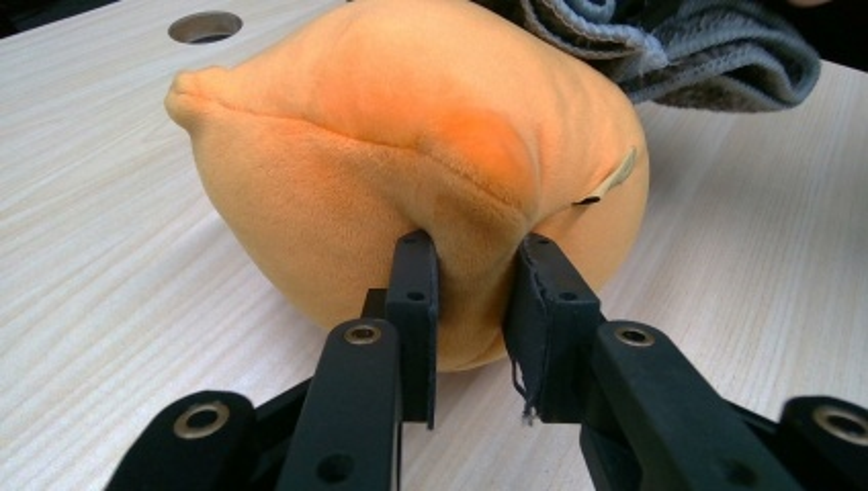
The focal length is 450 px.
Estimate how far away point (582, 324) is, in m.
0.075
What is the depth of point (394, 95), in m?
0.102
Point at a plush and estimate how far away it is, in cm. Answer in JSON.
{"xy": [410, 119], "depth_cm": 9.8}
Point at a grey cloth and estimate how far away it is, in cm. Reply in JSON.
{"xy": [713, 56], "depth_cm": 15.1}
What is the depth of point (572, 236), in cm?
10.8
